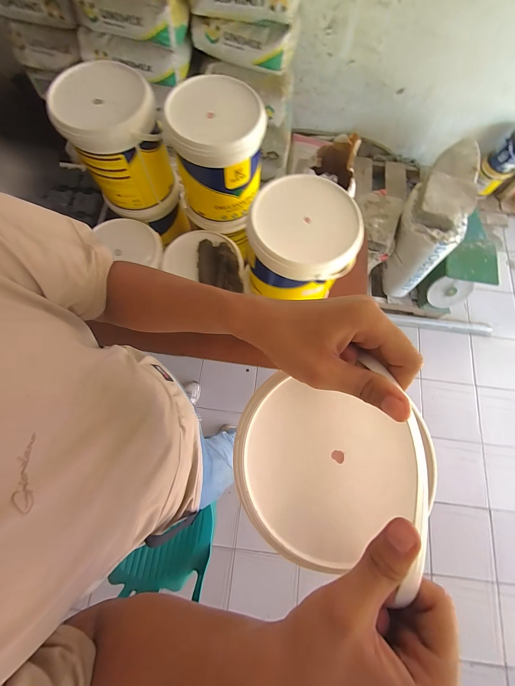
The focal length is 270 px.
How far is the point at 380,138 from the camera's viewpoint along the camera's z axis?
1665 millimetres

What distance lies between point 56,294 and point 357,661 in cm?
34.6

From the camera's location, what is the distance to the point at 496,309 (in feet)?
5.118

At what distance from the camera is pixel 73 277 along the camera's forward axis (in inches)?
10.46

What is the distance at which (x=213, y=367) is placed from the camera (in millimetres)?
1413

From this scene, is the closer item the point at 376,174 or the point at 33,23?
the point at 33,23

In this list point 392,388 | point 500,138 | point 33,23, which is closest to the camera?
point 392,388

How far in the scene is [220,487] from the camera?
0.632 meters

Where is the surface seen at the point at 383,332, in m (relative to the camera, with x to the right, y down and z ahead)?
(0.081, -0.007, 0.175)

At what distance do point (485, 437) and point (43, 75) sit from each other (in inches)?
99.89

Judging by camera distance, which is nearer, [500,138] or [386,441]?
[386,441]

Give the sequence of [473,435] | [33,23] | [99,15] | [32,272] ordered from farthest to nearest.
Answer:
[473,435] → [33,23] → [99,15] → [32,272]

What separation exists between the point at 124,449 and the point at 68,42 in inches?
55.99

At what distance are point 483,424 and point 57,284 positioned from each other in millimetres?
1840

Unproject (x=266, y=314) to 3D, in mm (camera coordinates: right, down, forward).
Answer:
(7, -23, 217)

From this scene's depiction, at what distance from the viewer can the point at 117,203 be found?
0.628 metres

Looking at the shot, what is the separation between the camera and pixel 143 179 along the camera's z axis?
57.1 cm

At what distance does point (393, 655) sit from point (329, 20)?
1957 mm

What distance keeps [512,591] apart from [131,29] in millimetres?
2668

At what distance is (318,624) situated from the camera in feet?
0.522

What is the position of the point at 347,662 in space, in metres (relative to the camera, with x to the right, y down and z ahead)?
(0.049, 0.174, 0.148)

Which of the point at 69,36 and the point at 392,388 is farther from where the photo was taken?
the point at 69,36

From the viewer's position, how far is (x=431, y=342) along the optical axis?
5.026 feet
